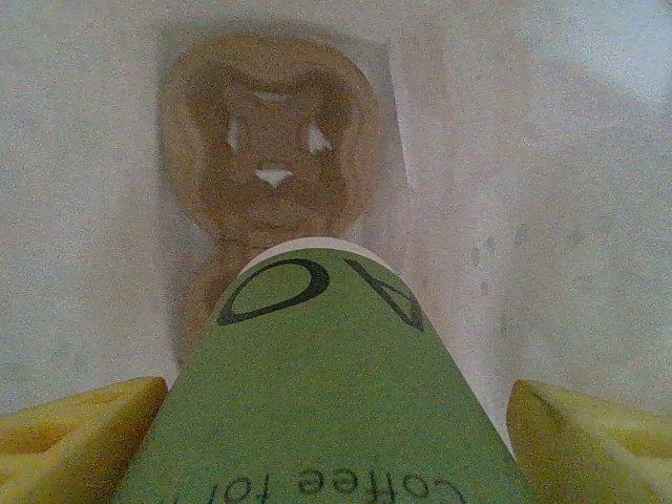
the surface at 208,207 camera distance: 0.258 m
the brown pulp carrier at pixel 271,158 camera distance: 0.253 m
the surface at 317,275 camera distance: 0.098 m
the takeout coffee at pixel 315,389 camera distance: 0.066 m
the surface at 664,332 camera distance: 0.339 m
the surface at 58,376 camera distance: 0.283 m
